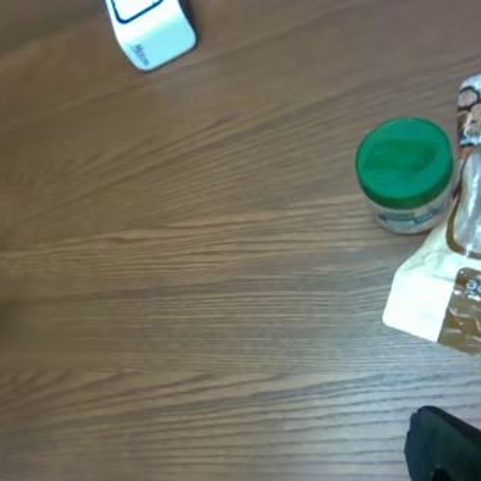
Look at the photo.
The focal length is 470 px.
* **the green-lidded jar seen at 406,149 longest visible dimension (millimeters):** 90
